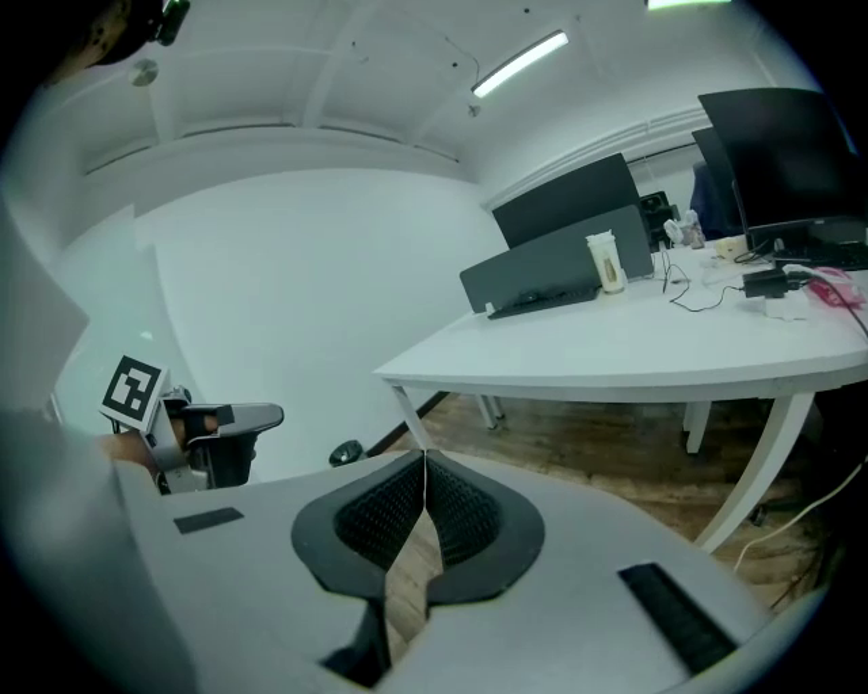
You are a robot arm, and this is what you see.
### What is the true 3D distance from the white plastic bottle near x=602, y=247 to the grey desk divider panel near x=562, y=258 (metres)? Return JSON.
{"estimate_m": 0.192}

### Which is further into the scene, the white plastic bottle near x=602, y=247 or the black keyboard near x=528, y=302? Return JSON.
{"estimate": "black keyboard"}

